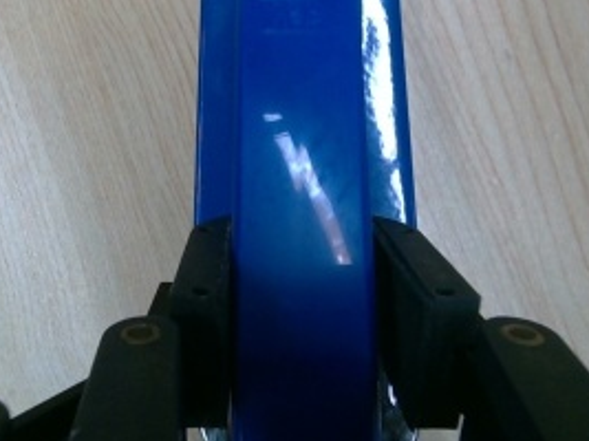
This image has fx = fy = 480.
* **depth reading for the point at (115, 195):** 5.1 in
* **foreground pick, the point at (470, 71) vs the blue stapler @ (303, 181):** the blue stapler @ (303, 181)
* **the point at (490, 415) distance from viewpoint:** 2.5 in
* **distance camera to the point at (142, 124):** 5.1 in
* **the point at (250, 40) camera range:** 3.4 in
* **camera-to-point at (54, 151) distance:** 5.1 in
